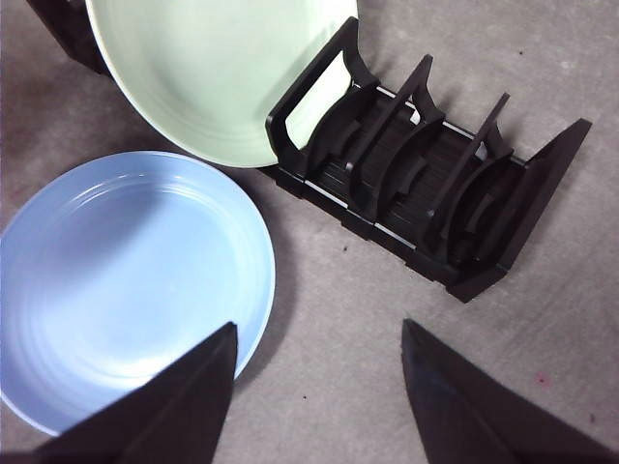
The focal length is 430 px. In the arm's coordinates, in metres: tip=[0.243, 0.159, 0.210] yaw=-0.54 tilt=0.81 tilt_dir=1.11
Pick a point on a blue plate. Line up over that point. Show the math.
Blue plate: at (127, 280)
Going straight down, the gripper lands at: (336, 391)
Offset right in the picture ≈ -0.150 m
Offset up in the picture ≈ 0.072 m
Picture right, in the arm's axes = (cos(yaw), sin(yaw)) = (cos(-0.54), sin(-0.54)) = (0.858, -0.514)
Picture up, in the arm's axes = (-sin(yaw), cos(yaw)) = (0.514, 0.858)
Move = offset right × picture right + offset up × picture up = -0.150 × (0.858, -0.514) + 0.072 × (0.514, 0.858) = (-0.092, 0.139) m
Goal = tip + move = (0.243, 0.159) + (-0.092, 0.139) = (0.151, 0.298) m
Distance to move = √((-0.092)² + 0.139²) = 0.167 m
Lined up to begin with (within 0.02 m)? 0.167 ≥ 0.02, so no
